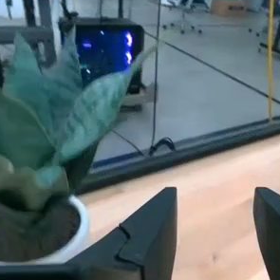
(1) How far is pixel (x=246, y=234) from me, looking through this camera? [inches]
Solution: 14.4 in
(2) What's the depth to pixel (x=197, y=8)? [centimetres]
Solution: 549.4 cm
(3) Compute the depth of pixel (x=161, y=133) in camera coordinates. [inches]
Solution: 86.9 in
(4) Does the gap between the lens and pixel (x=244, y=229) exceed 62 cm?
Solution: no
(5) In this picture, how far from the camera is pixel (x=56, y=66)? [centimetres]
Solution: 27.7 cm
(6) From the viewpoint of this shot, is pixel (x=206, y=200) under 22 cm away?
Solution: no
